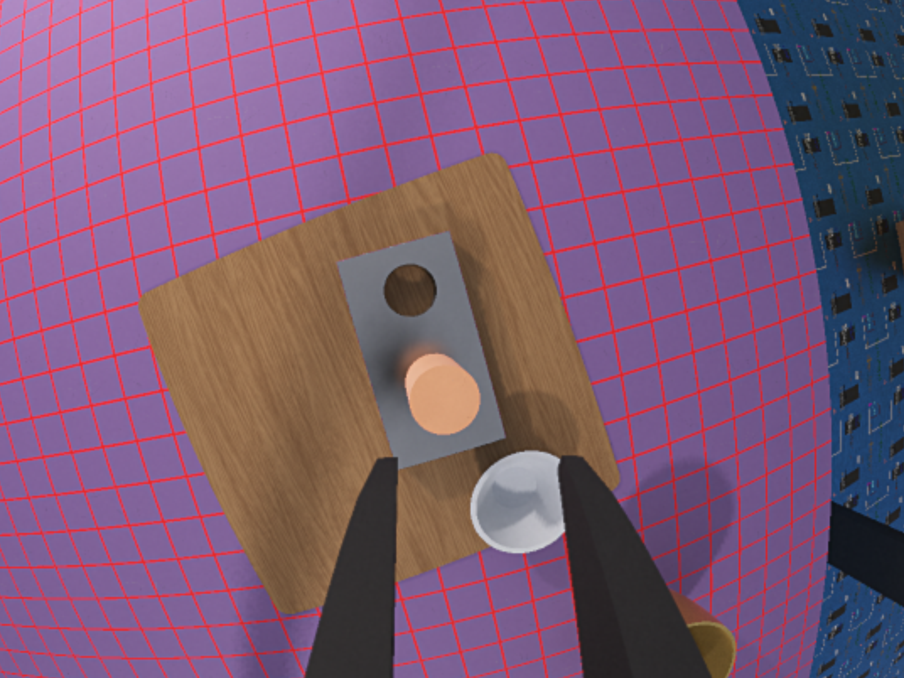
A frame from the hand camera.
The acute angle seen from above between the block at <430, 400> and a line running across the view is 74°.
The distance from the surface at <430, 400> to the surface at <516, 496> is 161 millimeters.
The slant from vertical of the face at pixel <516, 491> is 90°.
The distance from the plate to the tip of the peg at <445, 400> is 69 millimeters.
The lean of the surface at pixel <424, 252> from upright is 90°.
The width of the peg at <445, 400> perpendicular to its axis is 44 millimeters.
